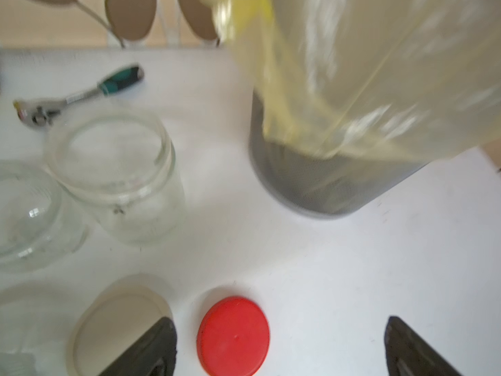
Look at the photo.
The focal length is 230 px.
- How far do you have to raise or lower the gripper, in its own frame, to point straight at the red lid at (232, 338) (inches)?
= 4.7 down
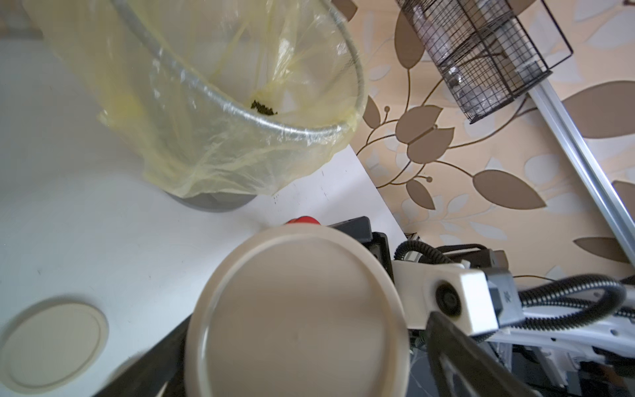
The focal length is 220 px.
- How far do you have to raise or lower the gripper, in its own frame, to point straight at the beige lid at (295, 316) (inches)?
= 0.6 up
